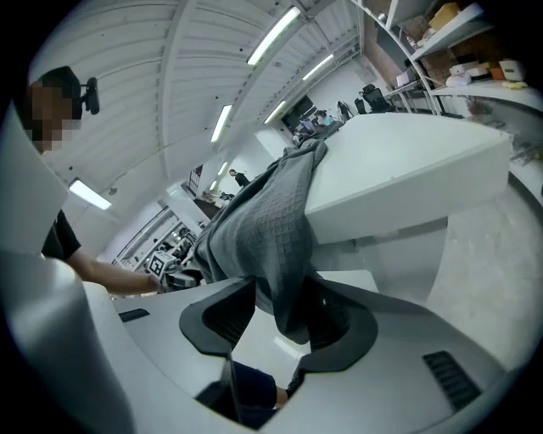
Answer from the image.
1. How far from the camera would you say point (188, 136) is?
The camera is 255.5 centimeters from point (188, 136).
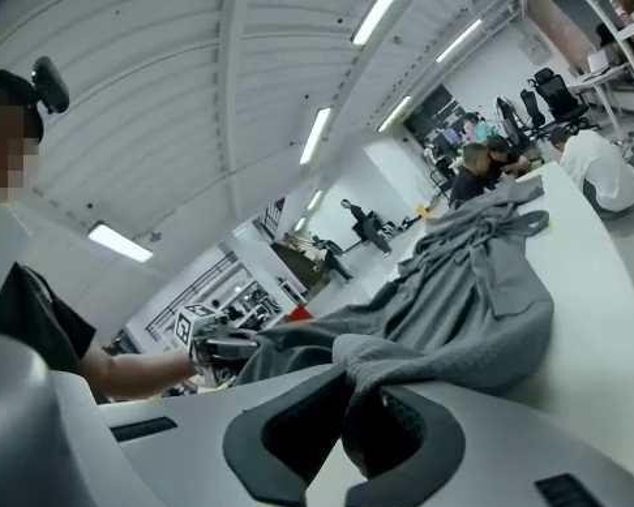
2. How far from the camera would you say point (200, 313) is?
The camera is 35.6 centimeters from point (200, 313).
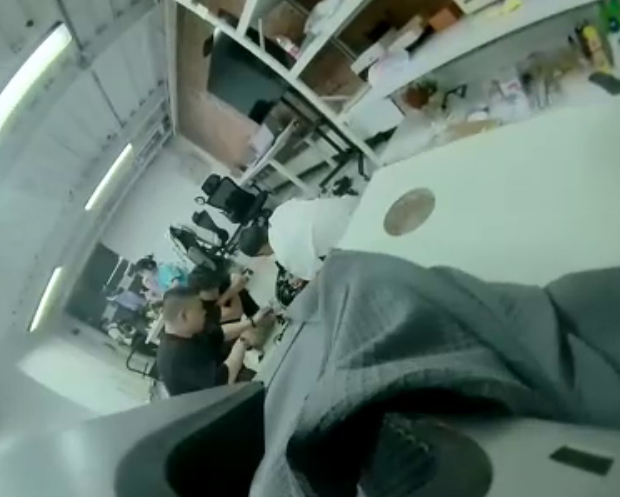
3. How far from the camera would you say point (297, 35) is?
The camera is 175.0 centimeters from point (297, 35).
